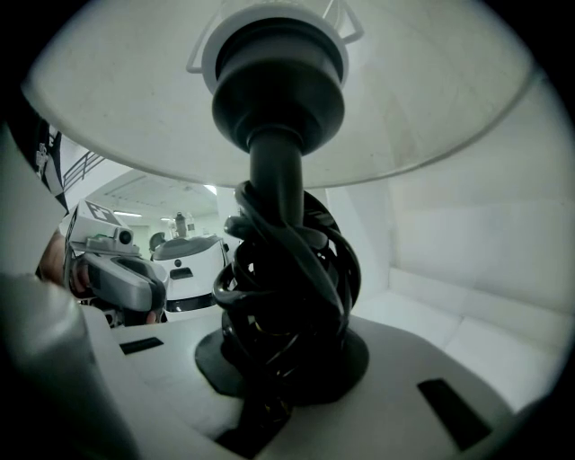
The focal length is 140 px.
<question>Measure how far pixel <182, 190> and the dark stem located at <275, 189> are from each other. Measure in cm. No need to be exact. Reply in plain English.</question>
<answer>As the crow flies, pixel <182, 190> to the dark stem located at <275, 189> is 398 cm.</answer>
<question>Can you tell me whether pixel <210, 204> or pixel <164, 261> is closer to the camera? Reply in plain English.</question>
<answer>Between pixel <210, 204> and pixel <164, 261>, the one that comes first in depth is pixel <164, 261>.</answer>
<question>How far away does pixel <345, 199> sit from the point where this was shot, in cm? No need to be exact. Reply in plain English.</question>
<answer>The estimated depth of pixel <345, 199> from the camera is 36 cm.</answer>
<question>Could you check if the dark stem located at <275, 189> is closer to the camera than 11 cm? Yes or no?</question>
<answer>Yes</answer>
<question>Which is nearer in depth, pixel <350, 189> or pixel <181, 201>? Reply in plain English.</question>
<answer>Looking at pixel <350, 189> and pixel <181, 201>, the camera sits closer to pixel <350, 189>.</answer>
<question>distance camera pixel <193, 285>
Measure in cm. No need to be exact. Reply in plain English.</question>
<answer>From the lens, pixel <193, 285> is about 77 cm away.</answer>
<question>What is the depth value of pixel <182, 190>, in cm? No need to be exact. Reply in plain English.</question>
<answer>The distance between the lens and pixel <182, 190> is 286 cm.</answer>
